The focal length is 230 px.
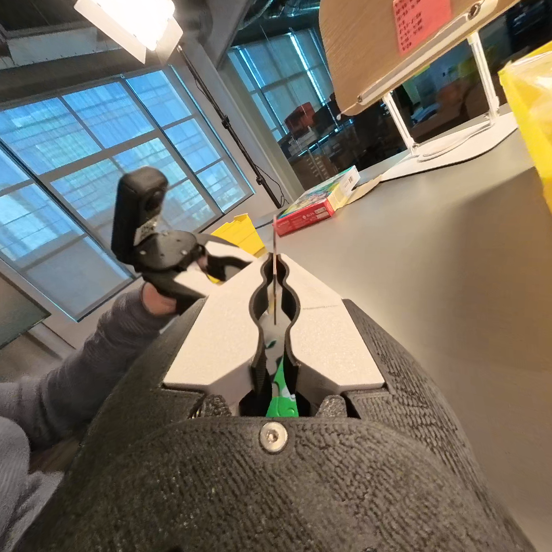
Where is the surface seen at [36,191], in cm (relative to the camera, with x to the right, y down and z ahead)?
(-249.2, -88.0, 240.6)

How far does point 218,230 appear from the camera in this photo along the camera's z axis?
801 mm

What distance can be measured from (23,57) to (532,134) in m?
3.294

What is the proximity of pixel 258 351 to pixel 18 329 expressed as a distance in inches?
69.73

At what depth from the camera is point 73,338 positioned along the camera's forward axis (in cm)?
242.7

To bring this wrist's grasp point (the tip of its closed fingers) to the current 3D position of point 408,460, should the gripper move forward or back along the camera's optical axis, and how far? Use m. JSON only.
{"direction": "back", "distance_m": 0.107}

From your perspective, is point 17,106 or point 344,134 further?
point 344,134

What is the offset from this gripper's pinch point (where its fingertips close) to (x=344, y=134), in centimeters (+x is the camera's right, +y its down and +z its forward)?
(120.8, -249.0, 394.2)

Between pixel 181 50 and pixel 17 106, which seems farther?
pixel 17 106

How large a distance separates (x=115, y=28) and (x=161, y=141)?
8.486 ft

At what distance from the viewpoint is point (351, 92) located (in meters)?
0.493

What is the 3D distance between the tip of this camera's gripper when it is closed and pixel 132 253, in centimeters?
19.1

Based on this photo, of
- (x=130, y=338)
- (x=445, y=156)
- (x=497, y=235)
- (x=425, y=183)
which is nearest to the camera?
(x=497, y=235)

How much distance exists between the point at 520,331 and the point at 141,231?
1.028 ft

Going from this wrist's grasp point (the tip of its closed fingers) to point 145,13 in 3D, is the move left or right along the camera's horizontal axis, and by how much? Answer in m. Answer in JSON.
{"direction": "left", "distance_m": 0.502}

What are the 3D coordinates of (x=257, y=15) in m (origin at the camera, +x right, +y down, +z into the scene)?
(-0.250, -3.558, 3.169)

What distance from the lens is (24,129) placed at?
2.376m

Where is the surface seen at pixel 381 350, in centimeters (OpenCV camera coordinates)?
(3.4, 2.4, 7.4)

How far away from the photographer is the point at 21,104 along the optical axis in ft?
7.781

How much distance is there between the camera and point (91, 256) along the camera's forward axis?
263.2 cm

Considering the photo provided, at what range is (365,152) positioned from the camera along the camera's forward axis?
13.132 feet

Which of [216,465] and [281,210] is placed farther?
[281,210]

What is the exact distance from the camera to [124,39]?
93.8 centimetres

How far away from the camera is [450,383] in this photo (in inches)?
5.22

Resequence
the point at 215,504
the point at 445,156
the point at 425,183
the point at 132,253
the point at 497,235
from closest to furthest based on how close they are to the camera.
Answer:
1. the point at 215,504
2. the point at 497,235
3. the point at 132,253
4. the point at 425,183
5. the point at 445,156

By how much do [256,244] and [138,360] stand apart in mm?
588

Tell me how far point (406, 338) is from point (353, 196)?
1.476ft
